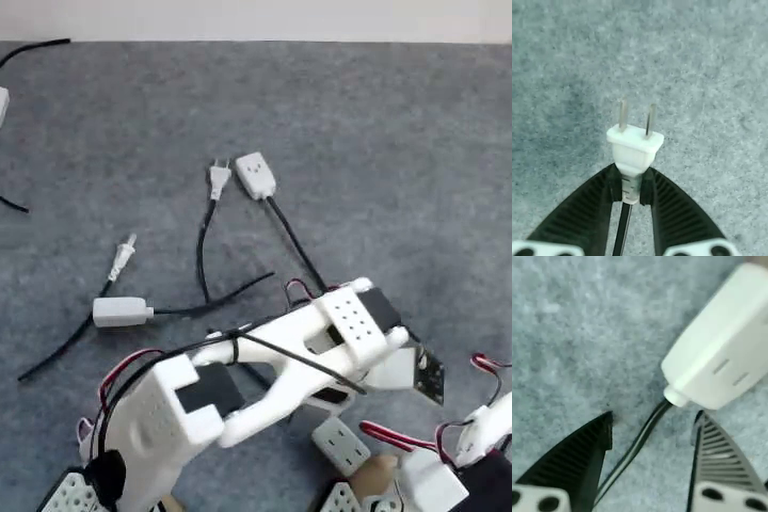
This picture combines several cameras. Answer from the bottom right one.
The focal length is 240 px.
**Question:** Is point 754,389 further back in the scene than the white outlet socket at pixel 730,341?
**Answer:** Yes.

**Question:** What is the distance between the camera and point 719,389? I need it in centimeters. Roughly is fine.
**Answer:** Point 719,389 appears at a camera distance of 9cm.

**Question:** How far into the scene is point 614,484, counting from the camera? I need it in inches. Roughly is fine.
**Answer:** Point 614,484 is at a depth of 6in.

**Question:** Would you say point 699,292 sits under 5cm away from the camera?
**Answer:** No.

